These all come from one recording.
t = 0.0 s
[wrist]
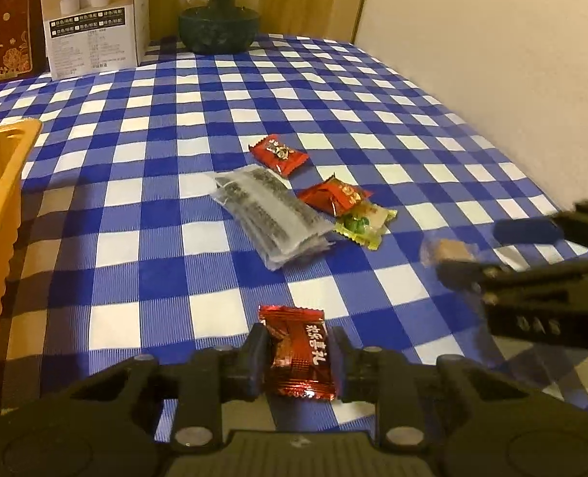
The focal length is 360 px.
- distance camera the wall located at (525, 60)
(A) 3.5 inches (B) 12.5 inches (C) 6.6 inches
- (B) 12.5 inches
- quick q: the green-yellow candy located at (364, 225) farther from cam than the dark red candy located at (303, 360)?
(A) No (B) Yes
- (B) Yes
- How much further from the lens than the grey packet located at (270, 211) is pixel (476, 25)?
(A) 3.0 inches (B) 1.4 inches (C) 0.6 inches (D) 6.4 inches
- (D) 6.4 inches
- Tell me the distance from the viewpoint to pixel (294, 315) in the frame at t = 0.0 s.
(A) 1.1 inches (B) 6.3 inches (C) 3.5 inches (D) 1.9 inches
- (B) 6.3 inches
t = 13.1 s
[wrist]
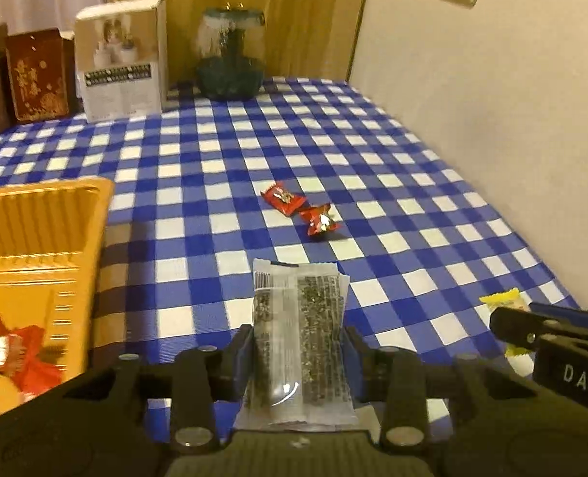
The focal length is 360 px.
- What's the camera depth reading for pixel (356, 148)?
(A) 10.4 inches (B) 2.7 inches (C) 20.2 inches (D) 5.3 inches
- (C) 20.2 inches
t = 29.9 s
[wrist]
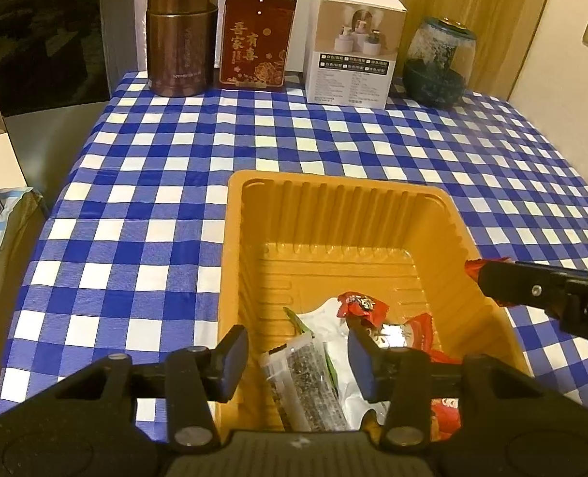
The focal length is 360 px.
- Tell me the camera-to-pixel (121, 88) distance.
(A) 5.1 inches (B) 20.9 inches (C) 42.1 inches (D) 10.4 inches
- (B) 20.9 inches
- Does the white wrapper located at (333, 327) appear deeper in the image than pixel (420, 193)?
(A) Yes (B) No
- (B) No
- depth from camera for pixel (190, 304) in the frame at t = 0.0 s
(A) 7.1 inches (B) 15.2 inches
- (A) 7.1 inches
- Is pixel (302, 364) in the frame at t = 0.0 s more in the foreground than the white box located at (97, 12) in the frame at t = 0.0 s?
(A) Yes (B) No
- (A) Yes
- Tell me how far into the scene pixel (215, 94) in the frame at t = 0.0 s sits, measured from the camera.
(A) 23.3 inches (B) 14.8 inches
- (B) 14.8 inches
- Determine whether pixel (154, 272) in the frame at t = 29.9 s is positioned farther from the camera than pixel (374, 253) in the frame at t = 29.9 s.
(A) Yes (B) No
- (B) No
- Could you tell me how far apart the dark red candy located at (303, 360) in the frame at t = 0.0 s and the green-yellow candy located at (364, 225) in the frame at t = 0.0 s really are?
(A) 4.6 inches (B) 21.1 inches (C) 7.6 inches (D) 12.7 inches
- (A) 4.6 inches
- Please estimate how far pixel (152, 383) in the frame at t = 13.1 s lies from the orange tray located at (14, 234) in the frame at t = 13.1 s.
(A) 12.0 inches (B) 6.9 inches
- (A) 12.0 inches
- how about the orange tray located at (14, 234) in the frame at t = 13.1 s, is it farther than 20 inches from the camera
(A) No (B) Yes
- (A) No
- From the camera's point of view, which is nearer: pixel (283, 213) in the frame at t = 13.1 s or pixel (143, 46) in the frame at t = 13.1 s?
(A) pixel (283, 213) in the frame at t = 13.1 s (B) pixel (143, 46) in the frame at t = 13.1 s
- (A) pixel (283, 213) in the frame at t = 13.1 s
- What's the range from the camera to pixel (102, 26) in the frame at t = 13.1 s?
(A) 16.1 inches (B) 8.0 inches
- (A) 16.1 inches
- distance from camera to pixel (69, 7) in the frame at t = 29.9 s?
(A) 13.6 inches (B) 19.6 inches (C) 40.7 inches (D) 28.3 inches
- (B) 19.6 inches
